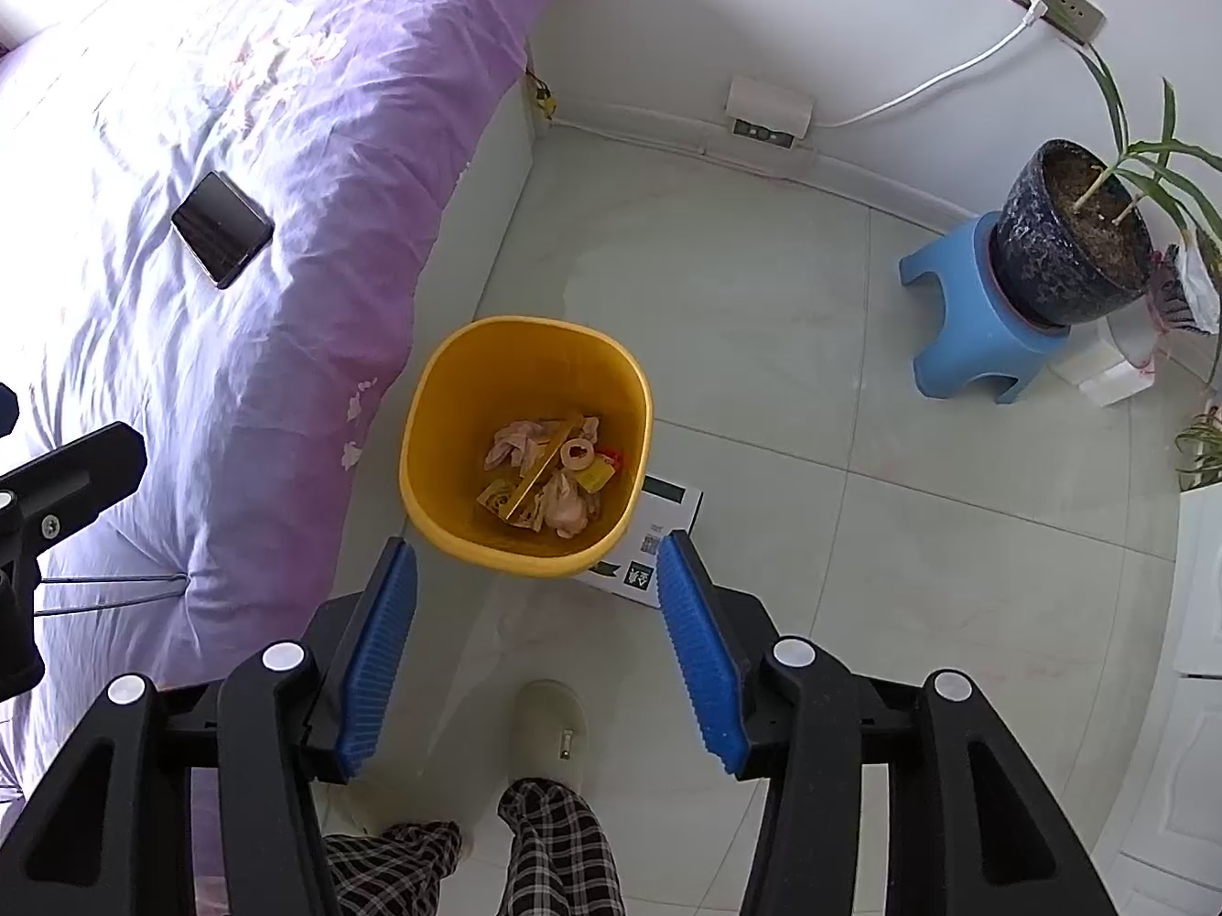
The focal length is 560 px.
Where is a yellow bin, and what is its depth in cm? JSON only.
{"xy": [504, 370], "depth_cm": 60.3}
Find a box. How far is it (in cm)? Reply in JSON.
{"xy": [667, 506], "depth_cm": 68.0}
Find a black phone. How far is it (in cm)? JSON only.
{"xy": [220, 221], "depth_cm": 46.4}
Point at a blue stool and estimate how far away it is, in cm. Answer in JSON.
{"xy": [982, 337], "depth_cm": 64.9}
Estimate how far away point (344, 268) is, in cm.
45.6
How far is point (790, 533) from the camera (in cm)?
78.7
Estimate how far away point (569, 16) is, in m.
0.75
